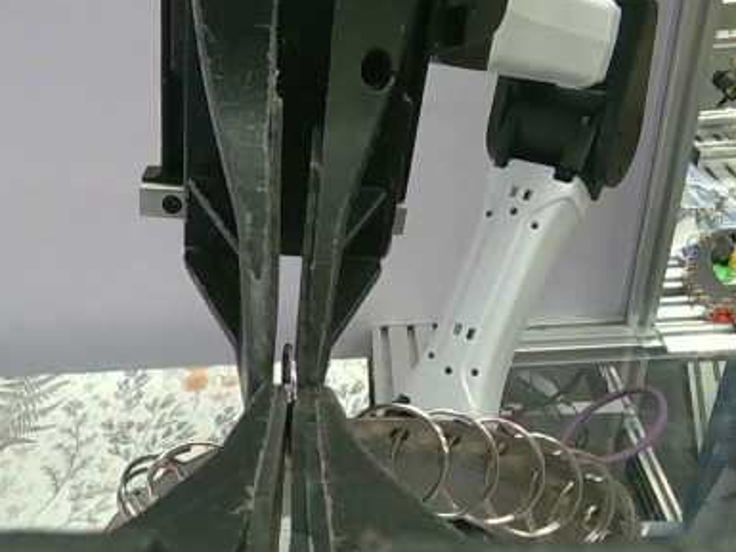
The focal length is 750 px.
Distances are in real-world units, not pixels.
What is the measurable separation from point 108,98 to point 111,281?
0.21m

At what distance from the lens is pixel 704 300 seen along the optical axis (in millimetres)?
878

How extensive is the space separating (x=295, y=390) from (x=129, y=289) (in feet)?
2.40

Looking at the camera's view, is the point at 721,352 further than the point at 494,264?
Yes

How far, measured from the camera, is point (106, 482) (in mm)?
682

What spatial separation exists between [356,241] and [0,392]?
735mm

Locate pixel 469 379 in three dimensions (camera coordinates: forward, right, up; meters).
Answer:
(0.510, 0.068, -0.071)

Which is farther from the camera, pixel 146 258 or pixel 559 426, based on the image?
pixel 146 258

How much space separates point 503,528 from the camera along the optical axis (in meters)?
0.51

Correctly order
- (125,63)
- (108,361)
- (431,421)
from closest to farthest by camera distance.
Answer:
(431,421)
(125,63)
(108,361)

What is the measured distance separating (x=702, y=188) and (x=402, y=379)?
0.60 m

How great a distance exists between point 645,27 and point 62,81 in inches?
20.29

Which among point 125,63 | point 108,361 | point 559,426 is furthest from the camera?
point 108,361

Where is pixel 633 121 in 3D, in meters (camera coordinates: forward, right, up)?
(0.525, 0.179, 0.105)

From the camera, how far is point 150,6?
671 mm

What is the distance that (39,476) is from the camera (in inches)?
27.18

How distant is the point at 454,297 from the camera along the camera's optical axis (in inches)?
21.22

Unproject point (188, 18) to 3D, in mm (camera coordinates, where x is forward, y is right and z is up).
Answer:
(180, -44, 63)

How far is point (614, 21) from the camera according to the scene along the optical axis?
0.48 m

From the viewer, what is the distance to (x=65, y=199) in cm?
76.5

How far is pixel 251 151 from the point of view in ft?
0.53

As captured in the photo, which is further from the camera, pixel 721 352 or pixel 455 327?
pixel 721 352
